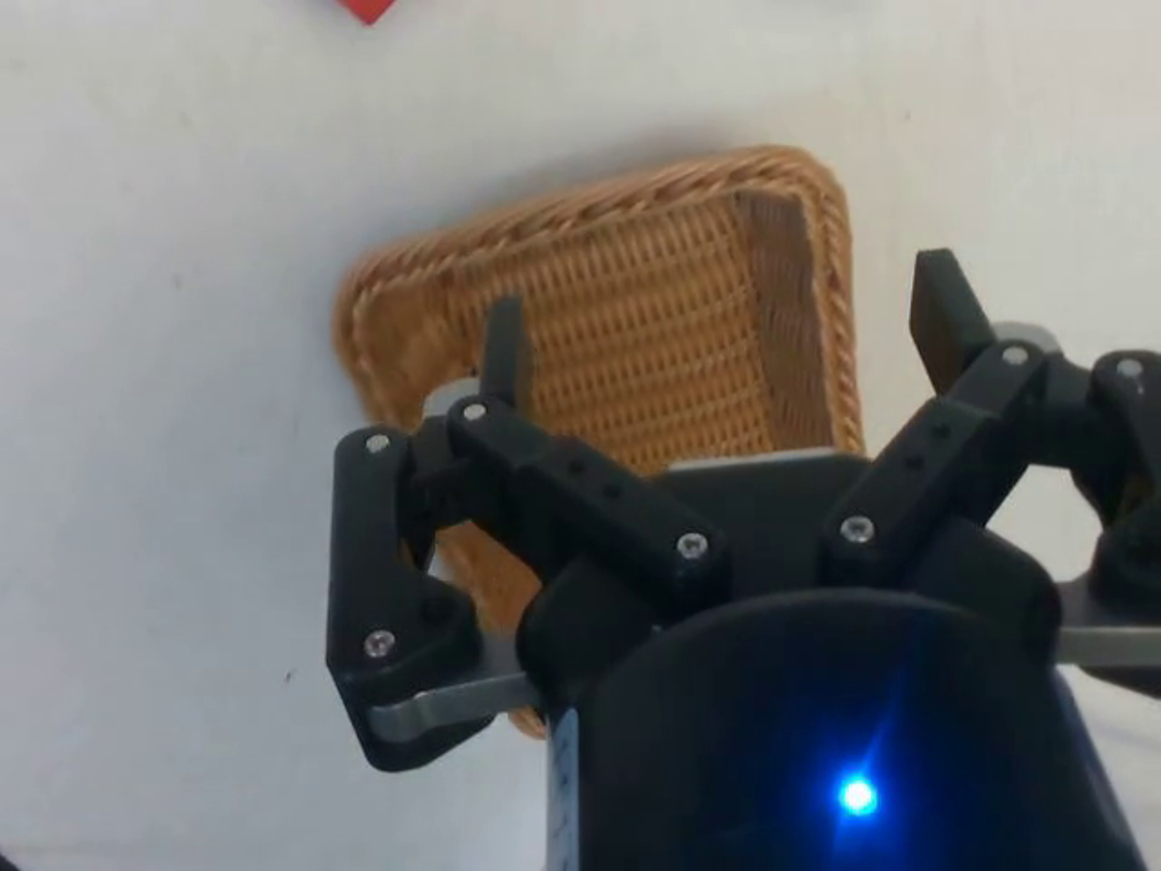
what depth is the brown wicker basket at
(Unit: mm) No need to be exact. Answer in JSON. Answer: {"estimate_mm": 471}
